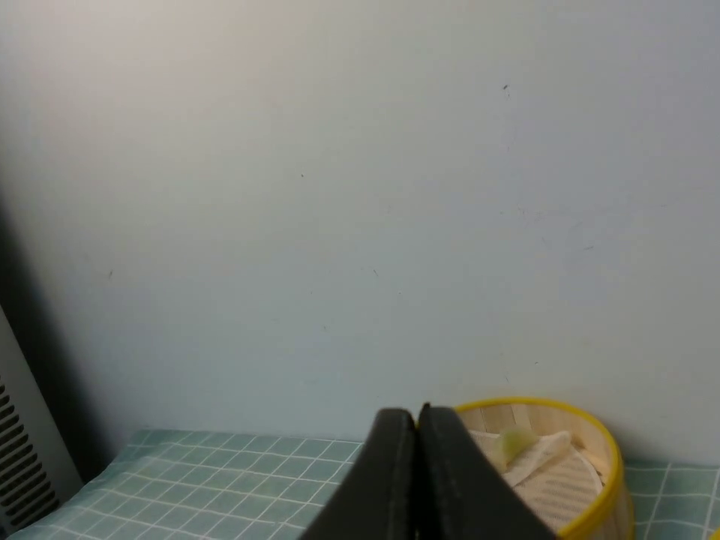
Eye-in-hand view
The spot at pixel (15, 493) lies at roughly 1079 millimeters from the camera.
The green dumpling at (518, 443) lies at roughly 717 millimeters from the camera.
The basket at (607, 480) lies at roughly 559 millimeters from the camera.
The spot at pixel (234, 396) lies at roughly 1020 millimeters from the camera.
The spot at pixel (77, 340) lies at roughly 1200 millimeters from the camera.
The spot at pixel (475, 195) lies at roughly 671 millimeters from the camera.
From the viewpoint, the spot at pixel (343, 133) is farther than the spot at pixel (693, 394) by approximately 96 millimeters.
